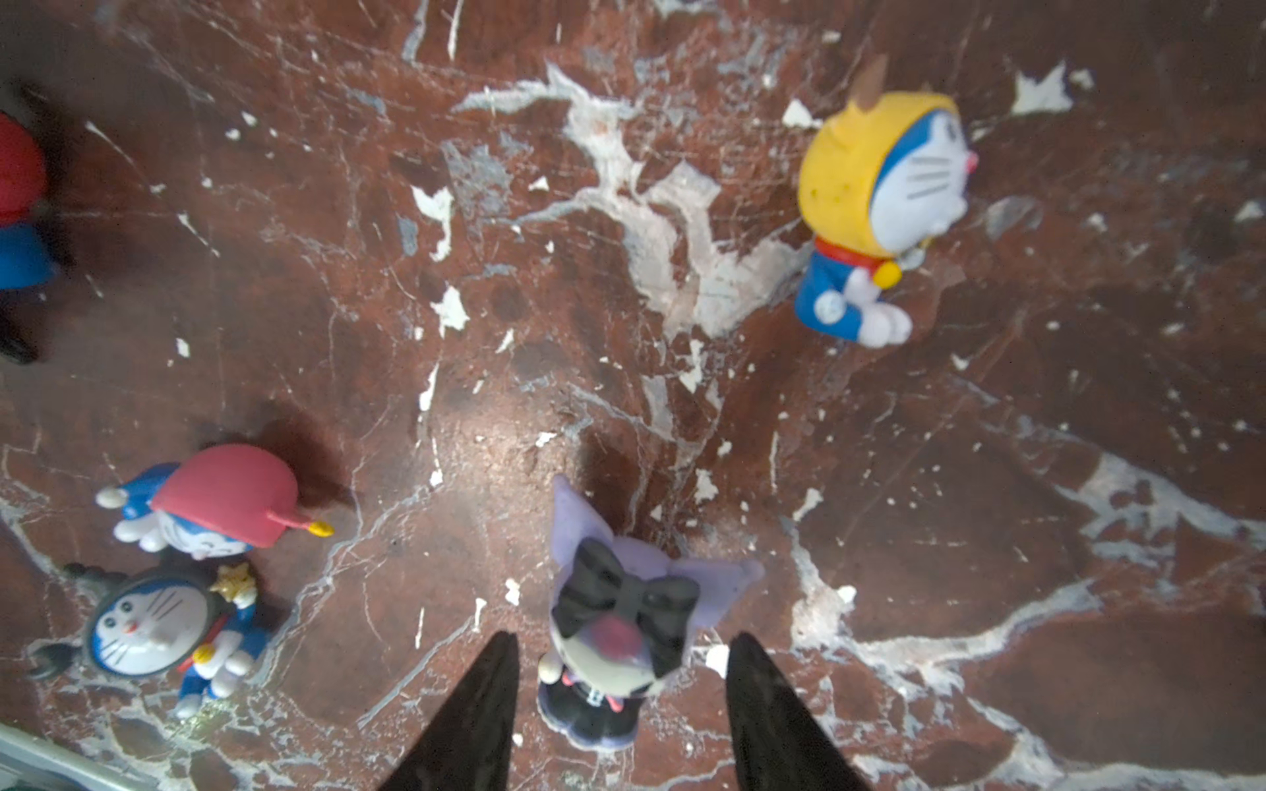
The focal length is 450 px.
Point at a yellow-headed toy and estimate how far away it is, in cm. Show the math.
Location: (885, 205)
Opposite edges: (801, 170), (940, 234)
Apparent size = sqrt((940 - 801)^2 + (234 - 170)^2) = 153 px
True size: about 2.8 cm
Depth = focal length * true size / apparent size = 450 * 2.8 / 153 = 8.2 cm
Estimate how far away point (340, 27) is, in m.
0.105
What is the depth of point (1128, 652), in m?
0.124
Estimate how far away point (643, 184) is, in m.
0.107
